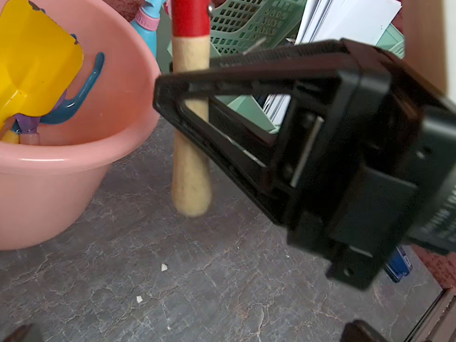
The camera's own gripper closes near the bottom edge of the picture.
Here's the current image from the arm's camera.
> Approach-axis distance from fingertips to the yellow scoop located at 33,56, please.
About 22.4 cm
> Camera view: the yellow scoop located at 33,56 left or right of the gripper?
Left
